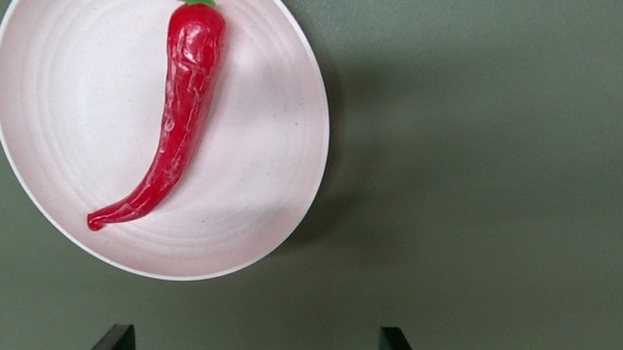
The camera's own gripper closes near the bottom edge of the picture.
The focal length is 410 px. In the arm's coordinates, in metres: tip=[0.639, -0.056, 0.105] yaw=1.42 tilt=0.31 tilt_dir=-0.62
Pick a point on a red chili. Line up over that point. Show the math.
Red chili: pixel (170, 120)
Spot straight below the gripper: (287, 232)
Error right in the image ≈ -0.064 m
Error up in the image ≈ 0.067 m
Image right, in the arm's axes = (cos(yaw), sin(yaw)) = (cos(1.42), sin(1.42)) = (0.150, 0.989)
Image up, in the arm's axes = (-sin(yaw), cos(yaw)) = (-0.989, 0.150)
Move = error right · image right + error up · image up = -0.064 · (0.150, 0.989) + 0.067 · (-0.989, 0.150) = (-0.076, -0.053) m
Target = tip + move = (0.639, -0.056) + (-0.076, -0.053) = (0.563, -0.109) m
Length of the move = √((-0.076)² + (-0.053)²) = 0.093 m
Lined up before the move (within 0.02 m)? 0.093 ≥ 0.02, so no
